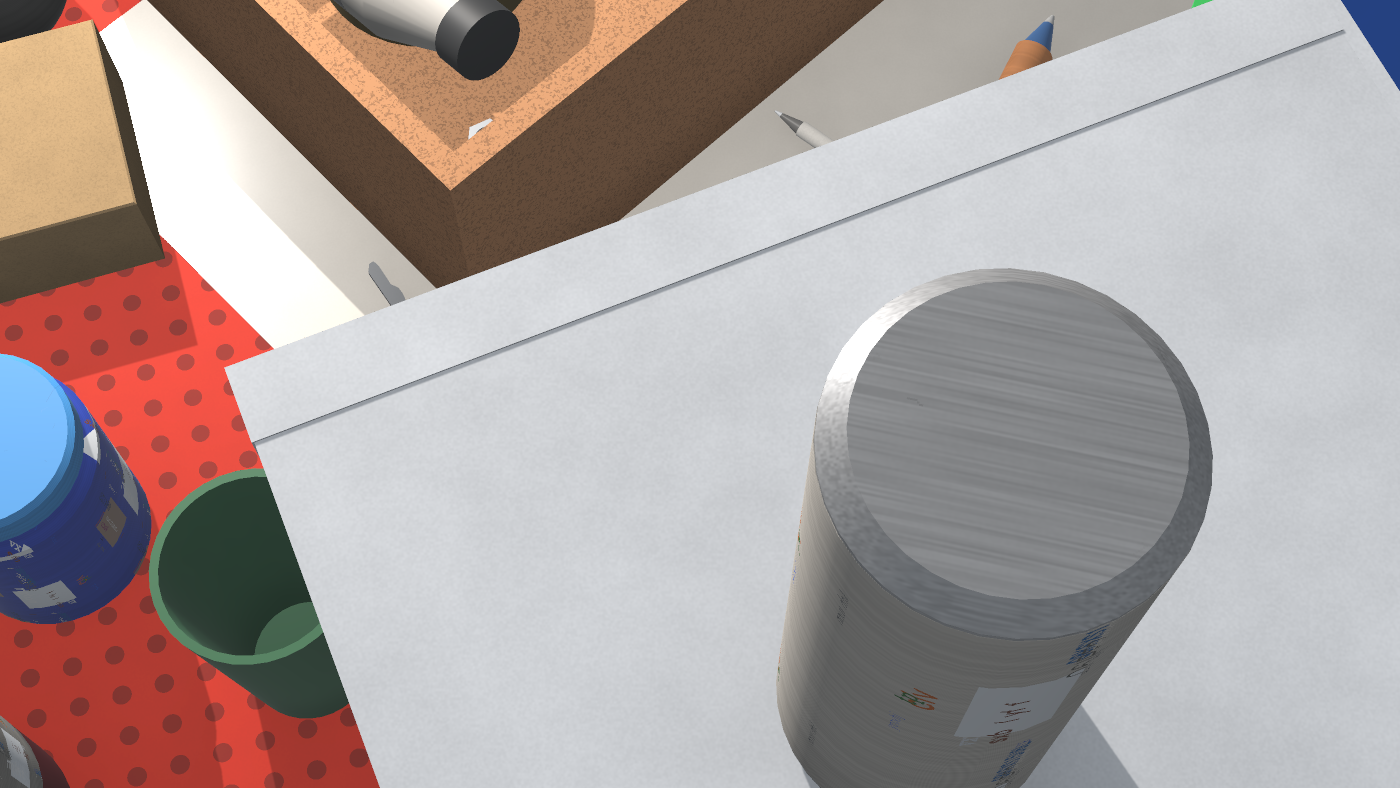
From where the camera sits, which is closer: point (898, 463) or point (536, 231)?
point (898, 463)

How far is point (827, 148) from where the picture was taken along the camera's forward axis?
0.436m

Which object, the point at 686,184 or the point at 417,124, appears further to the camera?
the point at 686,184

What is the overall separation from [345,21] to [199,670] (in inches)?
11.32

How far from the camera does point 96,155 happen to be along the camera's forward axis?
792mm

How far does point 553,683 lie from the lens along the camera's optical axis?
390 mm

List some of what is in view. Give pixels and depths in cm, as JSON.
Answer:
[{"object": "cup", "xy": [244, 595], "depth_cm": 73.6}]

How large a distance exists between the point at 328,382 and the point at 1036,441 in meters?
0.191

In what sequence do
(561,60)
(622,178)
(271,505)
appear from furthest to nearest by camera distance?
(561,60)
(622,178)
(271,505)

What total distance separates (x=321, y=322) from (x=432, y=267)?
5.3cm

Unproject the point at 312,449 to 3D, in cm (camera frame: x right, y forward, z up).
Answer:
(-7.8, 40.8, -1.1)

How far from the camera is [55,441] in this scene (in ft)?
2.251

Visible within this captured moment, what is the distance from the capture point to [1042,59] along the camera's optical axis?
2.789 ft

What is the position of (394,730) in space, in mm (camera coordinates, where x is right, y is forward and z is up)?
(-58, 386, -64)

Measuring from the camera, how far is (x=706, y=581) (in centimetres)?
39.8

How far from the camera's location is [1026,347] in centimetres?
27.1

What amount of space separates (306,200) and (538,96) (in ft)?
0.528

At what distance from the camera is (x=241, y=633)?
0.744 m
